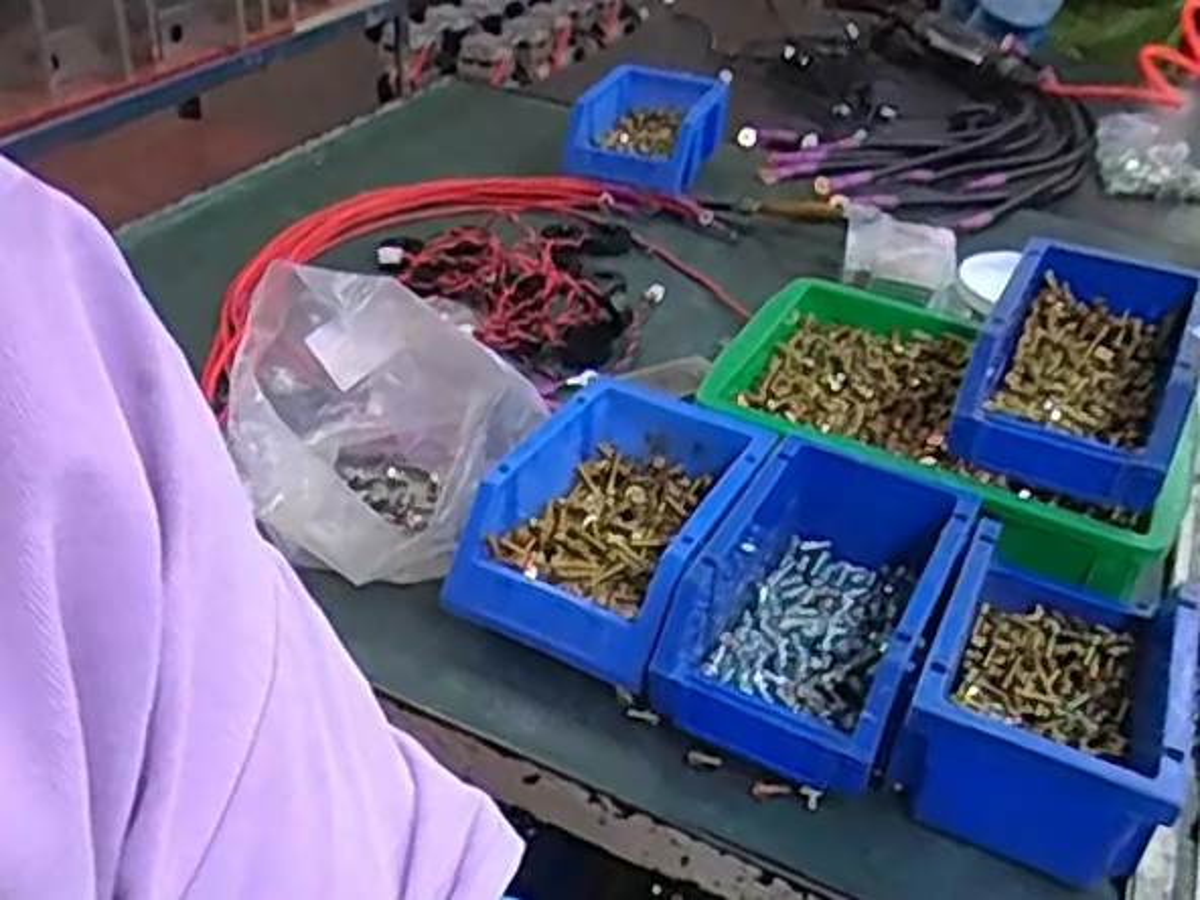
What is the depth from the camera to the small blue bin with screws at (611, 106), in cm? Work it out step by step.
Opposite edges: (571, 112), (719, 140)
Real size parallel to the image plane ≈ 13.7 cm
Apparent size = √((719 - 571)² + (140 - 112)²) = 151 px
Focal length ≈ 1180 px
Depth = focal length · real size / apparent size = 1180 · 13.7 / 151 = 107.1 cm
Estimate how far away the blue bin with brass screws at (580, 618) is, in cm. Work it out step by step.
Opposite edges: (667, 395), (528, 647)
Real size parallel to the image plane ≈ 14.4 cm
Apparent size = √((667 - 528)² + (647 - 395)²) = 288 px
Depth = focal length · real size / apparent size = 1180 · 14.4 / 288 = 59.0 cm
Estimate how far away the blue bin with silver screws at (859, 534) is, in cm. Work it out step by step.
Opposite edges: (866, 461), (745, 760)
Real size parallel to the image plane ≈ 15.3 cm
Apparent size = √((866 - 745)² + (760 - 461)²) = 323 px
Depth = focal length · real size / apparent size = 1180 · 15.3 / 323 = 55.9 cm
